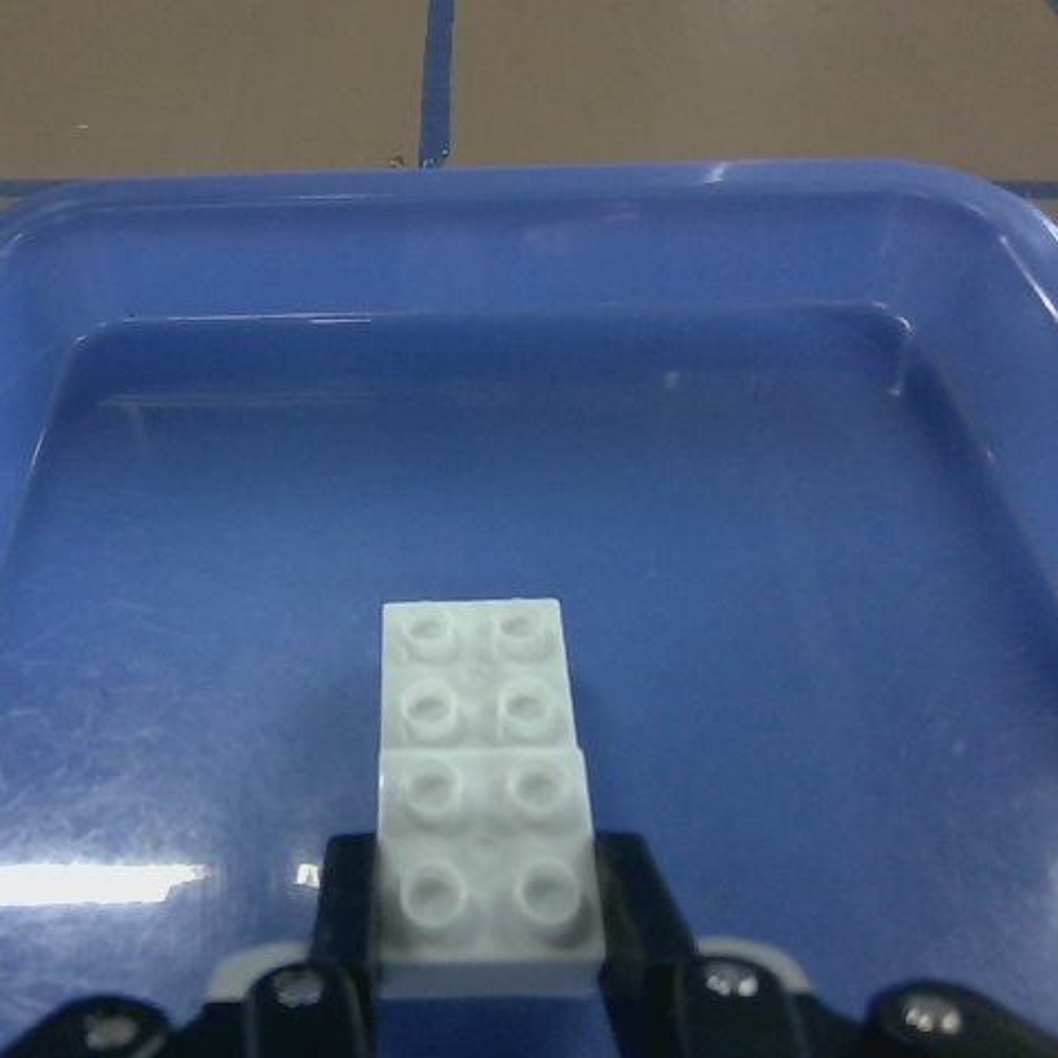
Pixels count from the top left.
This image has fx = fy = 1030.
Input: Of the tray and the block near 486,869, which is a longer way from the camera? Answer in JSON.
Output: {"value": "tray"}
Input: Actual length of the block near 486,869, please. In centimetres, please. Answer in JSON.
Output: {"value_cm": 6.6}
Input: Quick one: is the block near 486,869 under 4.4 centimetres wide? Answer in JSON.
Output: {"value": true}
